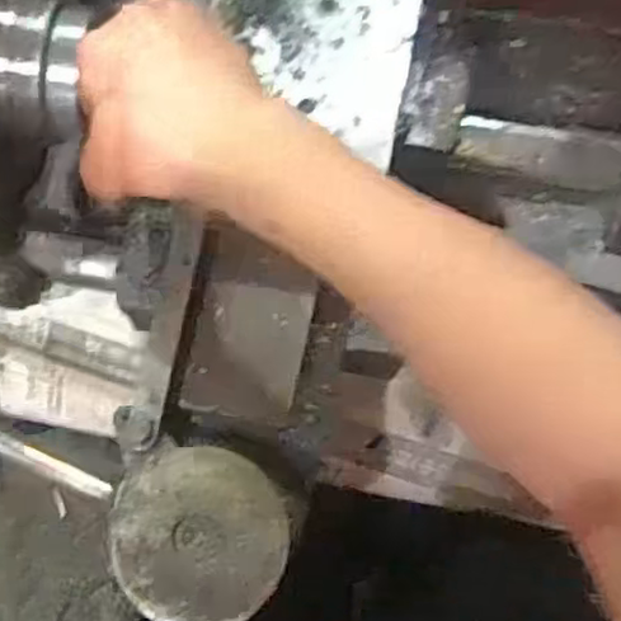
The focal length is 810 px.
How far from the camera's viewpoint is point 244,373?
482 millimetres

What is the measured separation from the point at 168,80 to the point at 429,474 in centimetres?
37.1

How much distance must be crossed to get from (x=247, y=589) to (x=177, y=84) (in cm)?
25.6

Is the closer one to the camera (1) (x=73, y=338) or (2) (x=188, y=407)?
(2) (x=188, y=407)

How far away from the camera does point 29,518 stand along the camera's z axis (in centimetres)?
128.6

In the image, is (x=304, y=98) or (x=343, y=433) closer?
(x=304, y=98)

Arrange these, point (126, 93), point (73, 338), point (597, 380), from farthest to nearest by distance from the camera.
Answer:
1. point (73, 338)
2. point (126, 93)
3. point (597, 380)

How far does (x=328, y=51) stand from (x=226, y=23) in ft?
0.195

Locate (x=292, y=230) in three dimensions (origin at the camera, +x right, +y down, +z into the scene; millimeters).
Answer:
(-9, -31, 351)

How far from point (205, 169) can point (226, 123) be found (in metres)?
0.020

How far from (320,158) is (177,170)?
0.066 m

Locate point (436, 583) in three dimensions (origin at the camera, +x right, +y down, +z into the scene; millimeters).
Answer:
(99, 217, 638)

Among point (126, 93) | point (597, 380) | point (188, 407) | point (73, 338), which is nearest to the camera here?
point (597, 380)

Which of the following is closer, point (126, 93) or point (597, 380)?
point (597, 380)

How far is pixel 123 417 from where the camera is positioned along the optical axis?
0.455 m

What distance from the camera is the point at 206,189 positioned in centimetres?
37.3

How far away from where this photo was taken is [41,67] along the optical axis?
425mm

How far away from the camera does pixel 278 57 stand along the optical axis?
49.2 centimetres

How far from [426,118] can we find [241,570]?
0.979ft

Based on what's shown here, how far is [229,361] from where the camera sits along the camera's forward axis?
0.484 meters

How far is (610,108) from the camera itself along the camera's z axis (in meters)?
0.729

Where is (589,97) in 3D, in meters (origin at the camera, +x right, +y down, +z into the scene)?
(0.209, -0.157, 0.721)

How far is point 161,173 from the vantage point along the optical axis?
14.88 inches
